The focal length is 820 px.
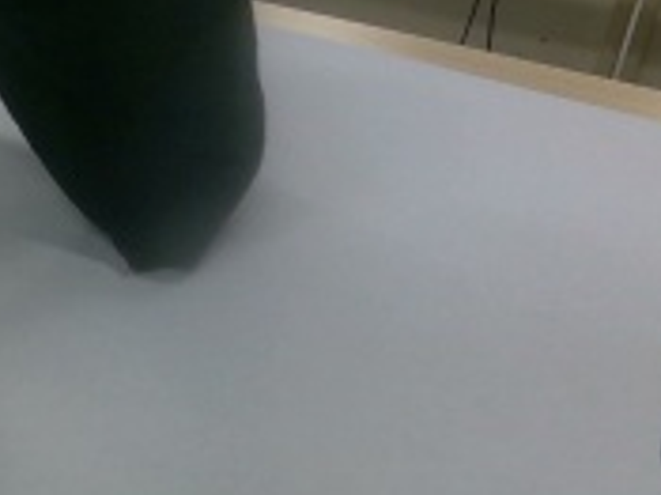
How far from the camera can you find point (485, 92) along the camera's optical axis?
1.383 ft

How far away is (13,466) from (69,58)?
11.4 cm

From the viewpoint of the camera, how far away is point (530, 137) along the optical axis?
38.2cm

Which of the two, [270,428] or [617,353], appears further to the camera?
[617,353]

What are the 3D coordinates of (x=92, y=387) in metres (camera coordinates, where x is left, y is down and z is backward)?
(0.065, 0.038, -0.216)

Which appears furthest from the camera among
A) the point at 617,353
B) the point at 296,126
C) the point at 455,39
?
the point at 455,39

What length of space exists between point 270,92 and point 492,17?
1222 mm

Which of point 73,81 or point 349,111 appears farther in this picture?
point 349,111

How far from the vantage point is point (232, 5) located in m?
0.247

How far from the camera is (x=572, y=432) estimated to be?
0.227 m

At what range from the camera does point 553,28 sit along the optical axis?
150.8 centimetres

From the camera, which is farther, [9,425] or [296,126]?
[296,126]

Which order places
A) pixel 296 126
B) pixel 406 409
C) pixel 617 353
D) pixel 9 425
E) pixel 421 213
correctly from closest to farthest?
pixel 9 425 → pixel 406 409 → pixel 617 353 → pixel 421 213 → pixel 296 126

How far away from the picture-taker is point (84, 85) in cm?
23.0

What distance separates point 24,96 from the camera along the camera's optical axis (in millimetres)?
235

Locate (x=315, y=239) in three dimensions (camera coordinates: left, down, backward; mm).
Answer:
(6, -3, -292)

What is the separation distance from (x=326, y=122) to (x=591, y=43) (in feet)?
4.088

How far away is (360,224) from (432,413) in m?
0.095

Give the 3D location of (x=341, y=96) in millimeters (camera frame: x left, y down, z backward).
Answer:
(-4, -73, -402)

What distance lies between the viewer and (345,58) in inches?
17.51

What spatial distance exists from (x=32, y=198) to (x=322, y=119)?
0.142 m

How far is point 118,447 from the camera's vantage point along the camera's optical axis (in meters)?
0.200

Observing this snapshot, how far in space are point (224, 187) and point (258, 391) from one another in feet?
0.233
